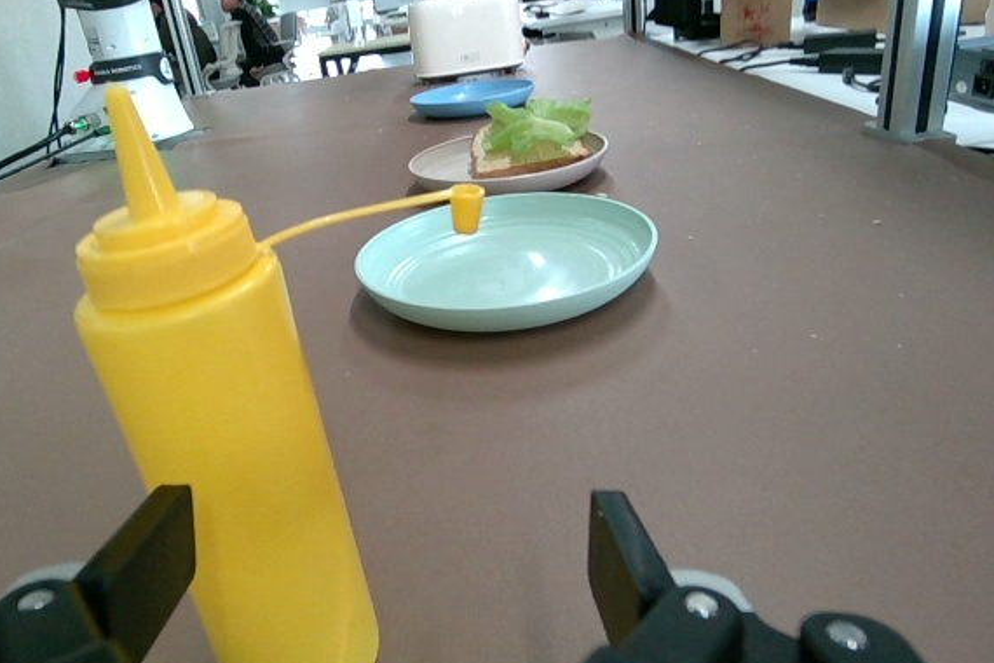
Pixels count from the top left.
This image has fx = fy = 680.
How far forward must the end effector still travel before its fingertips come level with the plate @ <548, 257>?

30.7 centimetres

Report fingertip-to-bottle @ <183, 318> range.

6.8 centimetres

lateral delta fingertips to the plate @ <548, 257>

right: 8.7 centimetres

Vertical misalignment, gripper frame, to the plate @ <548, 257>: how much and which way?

up: 2.6 centimetres

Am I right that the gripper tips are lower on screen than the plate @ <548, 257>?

yes

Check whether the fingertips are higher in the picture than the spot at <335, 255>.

no

